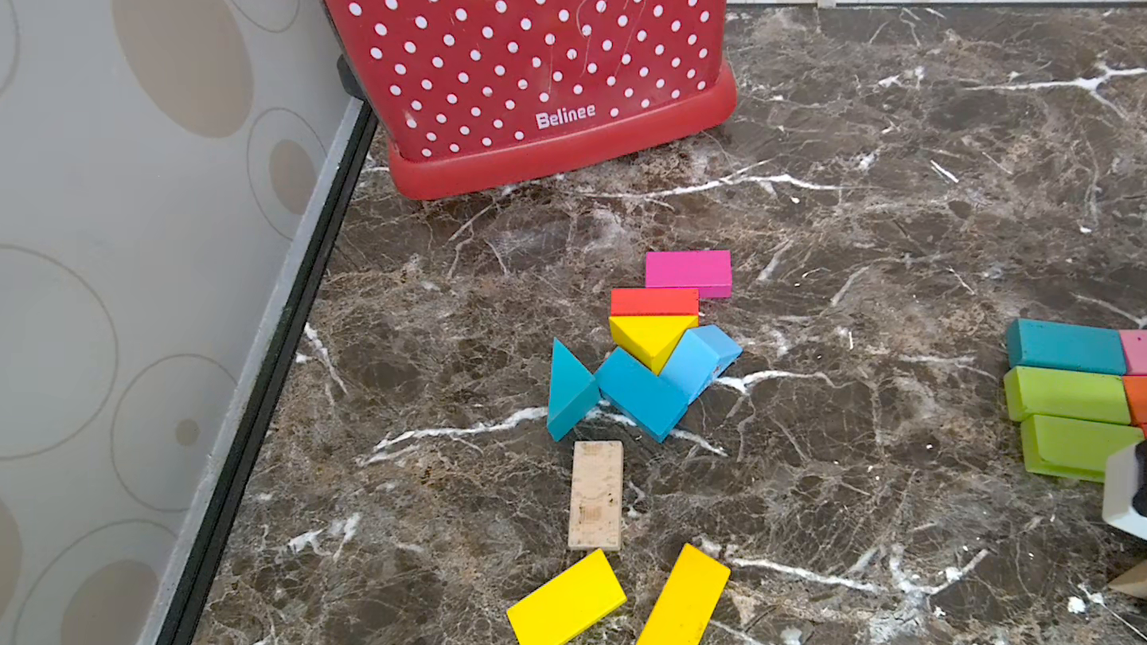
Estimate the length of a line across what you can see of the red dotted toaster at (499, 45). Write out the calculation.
Real size ≈ 24.6 cm
Opposite edges: (345, 55), (722, 32)
Size in the image = √((722 − 345)² + (55 − 32)²) = 378 px
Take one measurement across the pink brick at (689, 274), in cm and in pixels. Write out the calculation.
Real size ≈ 6.0 cm
Opposite edges: (645, 274), (731, 274)
Size in the image = 731 − 645 = 86 px
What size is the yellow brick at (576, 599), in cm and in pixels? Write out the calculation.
Real size ≈ 6.0 cm
Opposite edges: (517, 639), (613, 574)
Size in the image = √((613 − 517)² + (639 − 574)²) = 116 px
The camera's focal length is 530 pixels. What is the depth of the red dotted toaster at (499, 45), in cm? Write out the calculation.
Depth = focal length × real size / size in the image = 530 × 24.6 / 378 = 34.5 cm
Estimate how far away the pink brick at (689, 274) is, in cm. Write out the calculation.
Depth = focal length × real size / size in the image = 530 × 6.0 / 86 = 37.0 cm
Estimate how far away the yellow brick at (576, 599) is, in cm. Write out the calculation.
Depth = focal length × real size / size in the image = 530 × 6.0 / 116 = 27.4 cm
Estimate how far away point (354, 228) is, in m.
0.425
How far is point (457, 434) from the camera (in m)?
0.351
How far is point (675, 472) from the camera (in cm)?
33.4
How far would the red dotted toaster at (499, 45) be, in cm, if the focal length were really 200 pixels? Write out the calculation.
Depth = focal length × real size / size in the image = 200 × 24.6 / 378 = 13.0 cm
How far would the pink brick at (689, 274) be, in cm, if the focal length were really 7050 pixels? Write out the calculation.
Depth = focal length × real size / size in the image = 7050 × 6.0 / 86 = 491.9 cm
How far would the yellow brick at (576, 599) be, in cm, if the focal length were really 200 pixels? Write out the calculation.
Depth = focal length × real size / size in the image = 200 × 6.0 / 116 = 10.3 cm
